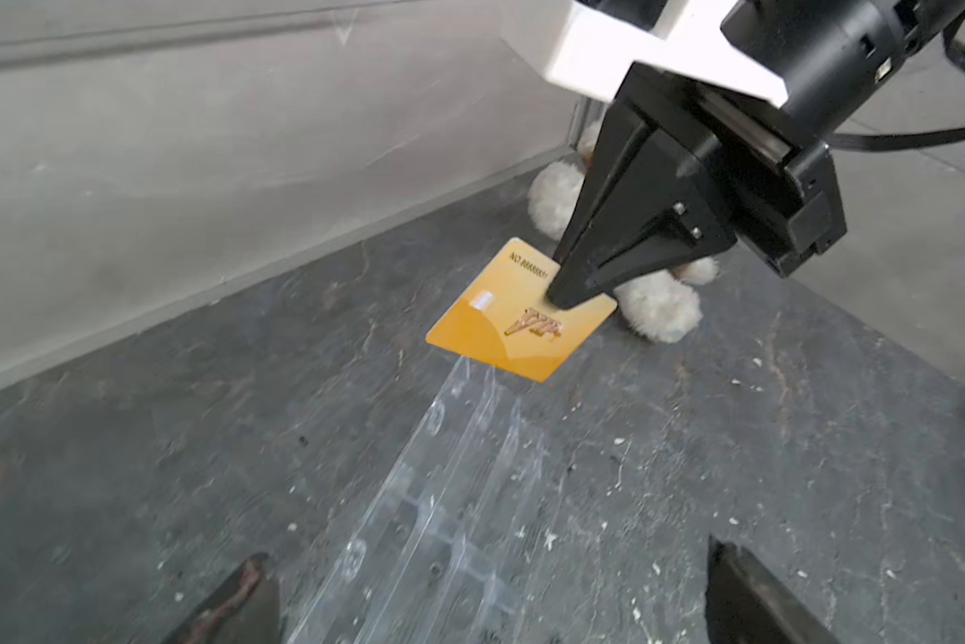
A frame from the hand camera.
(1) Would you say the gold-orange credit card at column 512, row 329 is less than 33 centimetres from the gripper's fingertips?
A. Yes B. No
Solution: A
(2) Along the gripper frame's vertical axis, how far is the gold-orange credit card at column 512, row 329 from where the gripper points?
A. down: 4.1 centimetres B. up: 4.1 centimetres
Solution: A
